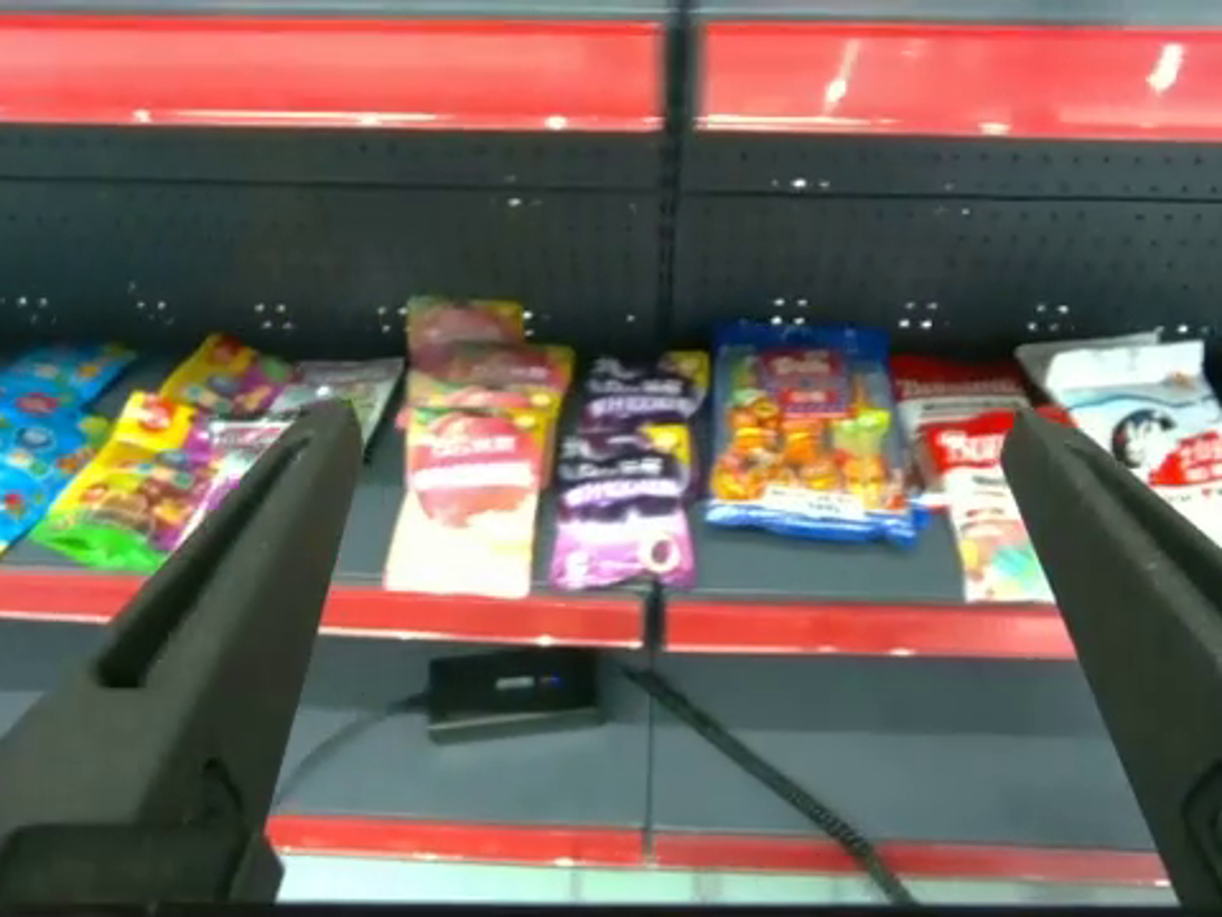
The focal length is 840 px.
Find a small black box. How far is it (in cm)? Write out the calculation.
Pixel: (512, 689)
Edge pixels: (428, 701), (595, 685)
Size in pixels = √((595 - 428)² + (701 - 685)²) = 168 px
True size ≈ 18.9 cm
Distance from the camera = focal length × true size / size in pixels = 840 × 18.9 / 168 = 94.5 cm
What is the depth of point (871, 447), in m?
0.681
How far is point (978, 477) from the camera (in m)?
0.653
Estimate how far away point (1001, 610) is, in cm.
61.8
